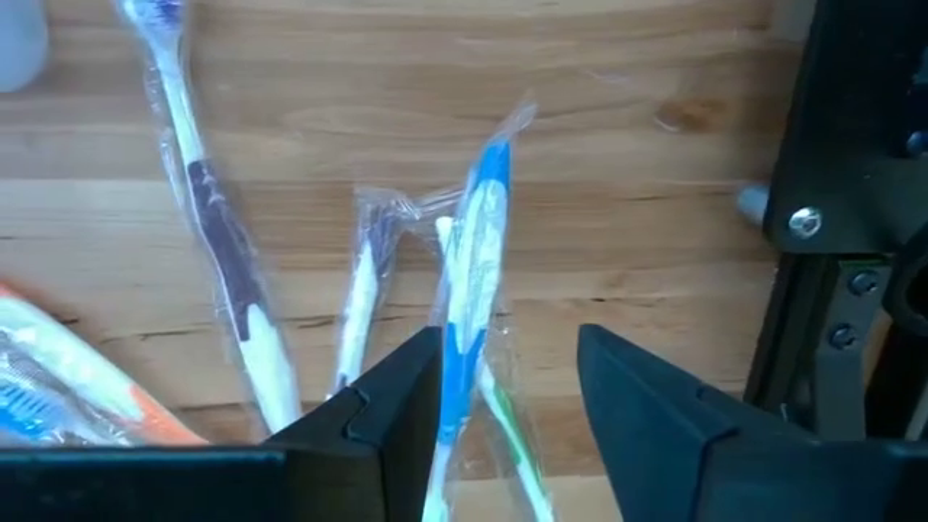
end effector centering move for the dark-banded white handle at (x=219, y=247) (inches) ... left 3.9, then up 0.1
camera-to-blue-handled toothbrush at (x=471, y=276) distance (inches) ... 6.1
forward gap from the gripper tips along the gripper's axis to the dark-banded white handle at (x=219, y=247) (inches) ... 2.3
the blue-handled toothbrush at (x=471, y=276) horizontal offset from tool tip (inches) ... left 0.4
